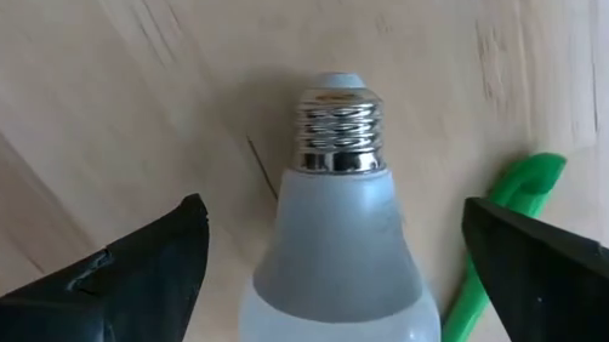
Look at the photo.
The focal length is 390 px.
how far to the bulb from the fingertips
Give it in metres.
0.026

